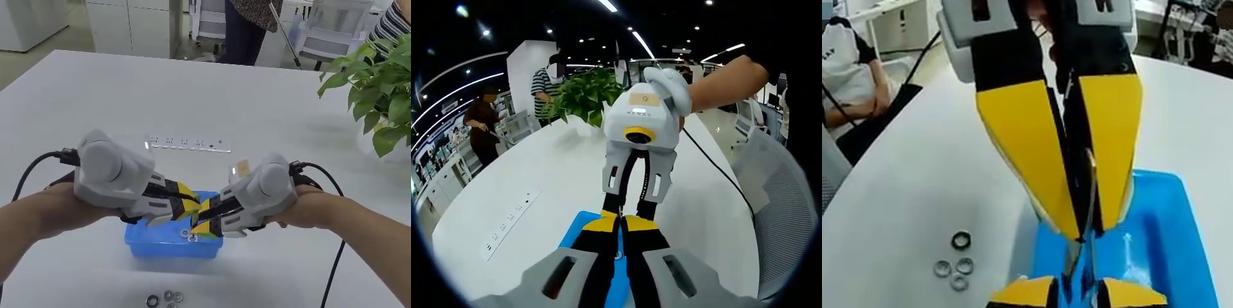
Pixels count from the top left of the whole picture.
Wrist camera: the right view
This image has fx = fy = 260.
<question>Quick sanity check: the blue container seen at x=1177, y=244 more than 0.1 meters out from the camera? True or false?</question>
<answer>true</answer>
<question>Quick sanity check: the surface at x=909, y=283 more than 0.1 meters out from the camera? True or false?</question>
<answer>true</answer>
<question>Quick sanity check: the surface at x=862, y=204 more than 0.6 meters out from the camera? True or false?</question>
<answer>false</answer>
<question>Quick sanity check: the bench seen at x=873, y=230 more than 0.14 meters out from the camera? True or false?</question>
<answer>true</answer>
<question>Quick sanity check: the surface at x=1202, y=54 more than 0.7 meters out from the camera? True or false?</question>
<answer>true</answer>
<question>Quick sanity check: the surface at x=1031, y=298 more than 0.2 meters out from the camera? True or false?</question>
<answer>false</answer>
